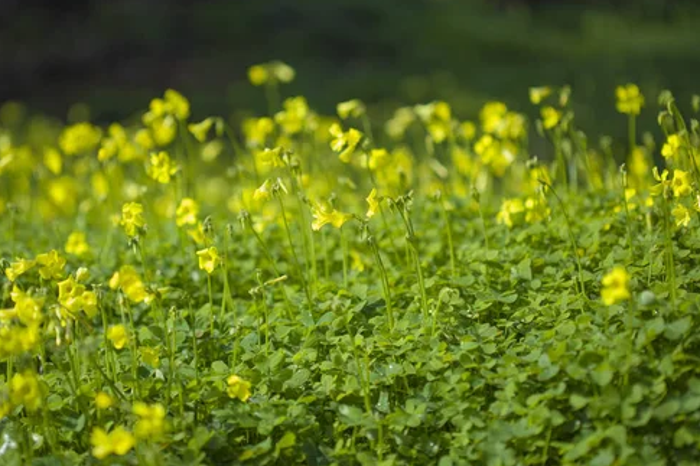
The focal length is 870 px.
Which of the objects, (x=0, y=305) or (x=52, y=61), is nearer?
(x=0, y=305)

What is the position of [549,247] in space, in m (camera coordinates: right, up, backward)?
(0.77, -0.06, -3.38)

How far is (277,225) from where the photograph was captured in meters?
4.02

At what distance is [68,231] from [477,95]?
5.89 m

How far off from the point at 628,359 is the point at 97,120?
8.25m

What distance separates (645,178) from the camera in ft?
13.3

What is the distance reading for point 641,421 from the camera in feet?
7.62

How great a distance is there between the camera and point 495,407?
2492 millimetres

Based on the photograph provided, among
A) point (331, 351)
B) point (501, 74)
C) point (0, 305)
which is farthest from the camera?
point (501, 74)

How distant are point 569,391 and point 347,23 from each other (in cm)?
967

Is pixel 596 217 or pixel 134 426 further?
pixel 596 217

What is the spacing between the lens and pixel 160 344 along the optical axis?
2.94 meters

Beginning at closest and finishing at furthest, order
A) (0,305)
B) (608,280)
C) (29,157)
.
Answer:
(608,280)
(0,305)
(29,157)

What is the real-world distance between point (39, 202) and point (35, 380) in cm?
317

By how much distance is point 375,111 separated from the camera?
8640 millimetres

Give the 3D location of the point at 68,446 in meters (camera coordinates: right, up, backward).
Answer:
(-0.84, -0.64, -2.58)

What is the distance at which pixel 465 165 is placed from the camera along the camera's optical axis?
425 cm

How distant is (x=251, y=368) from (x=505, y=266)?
3.34ft

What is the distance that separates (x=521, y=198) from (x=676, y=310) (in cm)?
129

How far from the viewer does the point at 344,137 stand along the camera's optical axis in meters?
3.13

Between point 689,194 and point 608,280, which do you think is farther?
point 689,194

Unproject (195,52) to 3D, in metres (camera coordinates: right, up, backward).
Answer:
(-2.03, 2.37, -11.29)

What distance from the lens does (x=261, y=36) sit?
11.4m
